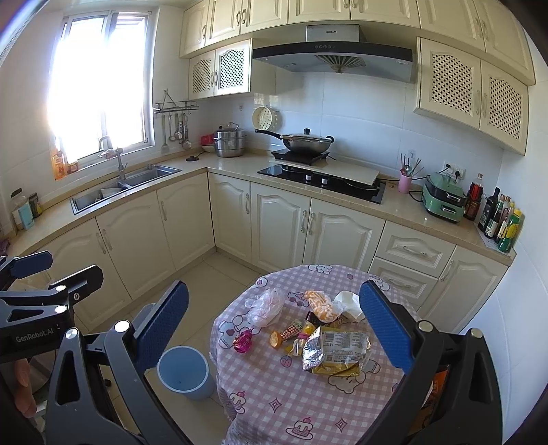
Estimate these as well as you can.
The scene depth at the orange packet at (320, 305) is 48.8cm.
Of the two, the pink checked cloth at (274, 394) and the crumpled white tissue at (348, 303), the one nearest the camera is the pink checked cloth.
Comparing the silver-and-gold foil bag at (336, 349) with the hob at (322, 180), the object at greater depth is the hob.
Between point (237, 52) and the blue bin at (183, 373), the one that comes first in depth is the blue bin at (183, 373).
Seen from the camera, point (226, 294) lies at a depth of 142.5cm.
The segment joining the beige counter at (212, 164) and the crumpled white tissue at (348, 303) has a length of 133.7cm.
Out of point (276, 139) and the magenta wrapper at (242, 341), the one further from the camera is point (276, 139).
In camera coordinates, the beige counter at (212, 164) has a depth of 147.7cm.
